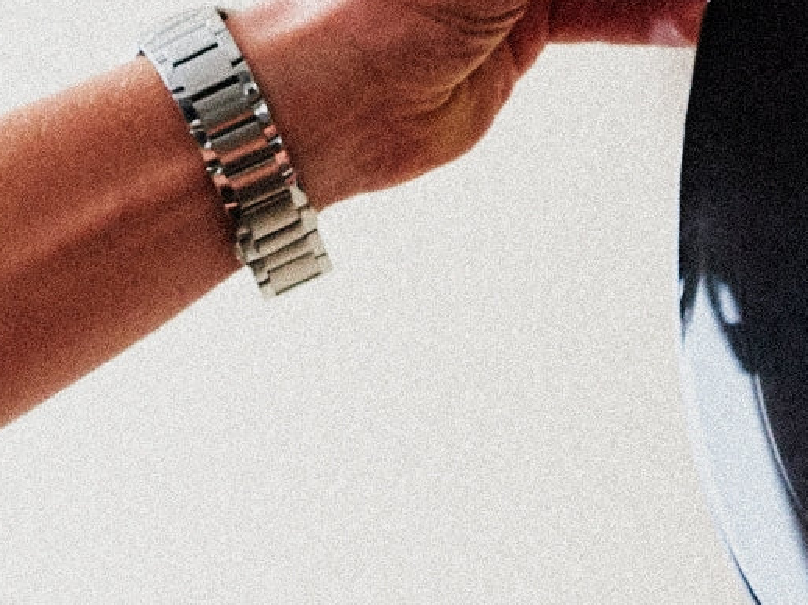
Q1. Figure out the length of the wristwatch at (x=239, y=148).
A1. About 80 mm.

